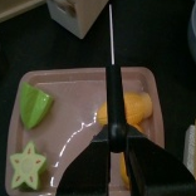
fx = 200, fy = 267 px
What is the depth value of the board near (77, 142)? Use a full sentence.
In this image, the depth of the board near (77, 142) is roughly 0.288 m.

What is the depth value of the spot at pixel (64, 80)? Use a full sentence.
In this image, the depth of the spot at pixel (64, 80) is roughly 0.322 m.

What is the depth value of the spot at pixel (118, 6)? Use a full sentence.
In this image, the depth of the spot at pixel (118, 6) is roughly 0.370 m.

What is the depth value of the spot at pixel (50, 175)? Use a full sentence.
In this image, the depth of the spot at pixel (50, 175) is roughly 0.275 m.

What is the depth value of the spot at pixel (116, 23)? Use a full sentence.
In this image, the depth of the spot at pixel (116, 23) is roughly 0.358 m.

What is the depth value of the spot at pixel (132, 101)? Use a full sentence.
In this image, the depth of the spot at pixel (132, 101) is roughly 0.266 m.

